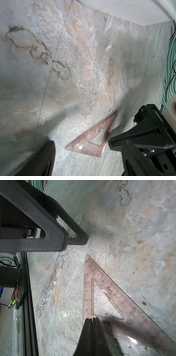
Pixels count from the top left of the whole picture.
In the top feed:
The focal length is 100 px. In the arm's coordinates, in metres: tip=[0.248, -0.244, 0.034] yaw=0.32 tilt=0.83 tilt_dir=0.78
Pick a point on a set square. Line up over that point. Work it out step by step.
Set square: pixel (86, 147)
Where the gripper would land: (71, 133)
Offset right in the image ~ 0.026 m
Offset up in the image ~ -0.031 m
Image right, in the arm's axes = (cos(yaw), sin(yaw)) = (cos(0.32), sin(0.32)) = (0.949, 0.315)
Image up, in the arm's axes = (-sin(yaw), cos(yaw)) = (-0.315, 0.949)
Move = offset right * image right + offset up * image up = 0.026 * (0.949, 0.315) + (-0.031) * (-0.315, 0.949) = (0.034, -0.021) m
Target = tip + move = (0.248, -0.244) + (0.034, -0.021) = (0.282, -0.265) m
Distance to move = sqrt(0.034**2 + (-0.021)**2) = 0.040 m
Lined up before the move (within 0.02 m)? 0.040 >= 0.02, so no
